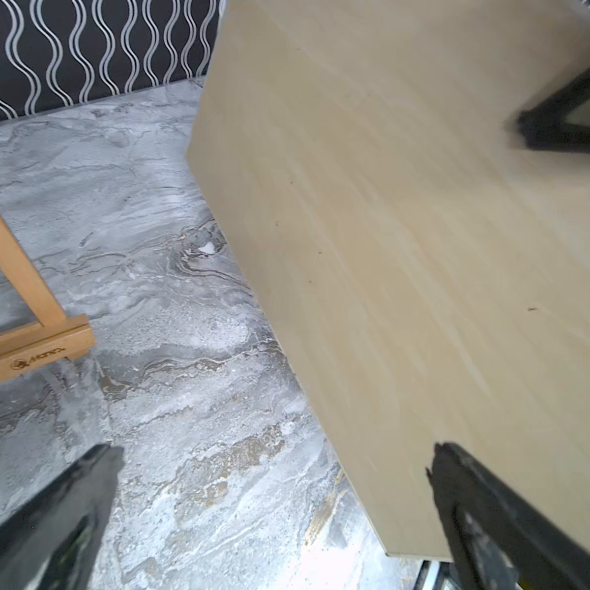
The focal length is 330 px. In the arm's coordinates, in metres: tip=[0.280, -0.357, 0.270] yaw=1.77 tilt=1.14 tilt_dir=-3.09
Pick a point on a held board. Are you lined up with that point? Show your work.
Held board: at (452, 255)
Spot straight below the gripper: (187, 520)
Gap right in the image ≈ 0.106 m
Gap up in the image ≈ 0.108 m
Image right, in the arm's axes = (cos(yaw), sin(yaw)) = (cos(1.77), sin(1.77)) = (-0.198, 0.980)
Image up, in the arm's axes = (-sin(yaw), cos(yaw)) = (-0.980, -0.198)
Move = gap right * image right + gap up * image up = 0.106 * (-0.198, 0.980) + 0.108 * (-0.980, -0.198) = (-0.127, 0.082) m
Goal = tip + move = (0.280, -0.357) + (-0.127, 0.082) = (0.153, -0.275) m
Length of the move = sqrt((-0.127)^2 + 0.082^2) = 0.151 m
Lined up (within 0.02 m)? 0.151 >= 0.02, so no
